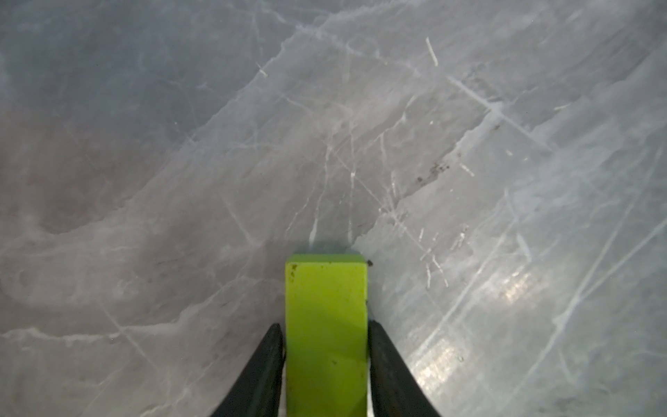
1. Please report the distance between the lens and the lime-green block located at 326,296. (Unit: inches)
about 3.4 inches
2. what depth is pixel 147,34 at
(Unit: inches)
about 4.2 inches
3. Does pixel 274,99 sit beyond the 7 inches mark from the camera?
no
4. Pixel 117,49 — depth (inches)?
about 4.2 inches
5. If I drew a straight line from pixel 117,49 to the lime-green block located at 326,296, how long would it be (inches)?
about 5.4 inches
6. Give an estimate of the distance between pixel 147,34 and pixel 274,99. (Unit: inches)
about 2.6 inches
